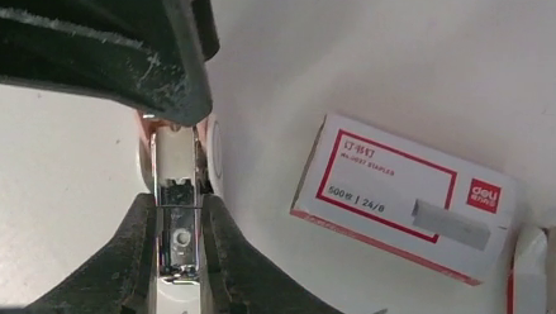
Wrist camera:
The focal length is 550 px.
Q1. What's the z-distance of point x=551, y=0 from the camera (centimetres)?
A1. 22.4

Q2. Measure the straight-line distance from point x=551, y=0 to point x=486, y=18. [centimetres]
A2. 2.5

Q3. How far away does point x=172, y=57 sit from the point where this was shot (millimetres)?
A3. 134

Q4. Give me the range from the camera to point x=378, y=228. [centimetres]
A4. 19.1

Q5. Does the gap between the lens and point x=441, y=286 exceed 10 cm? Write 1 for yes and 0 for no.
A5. 1

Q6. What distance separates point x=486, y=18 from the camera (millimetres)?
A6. 221

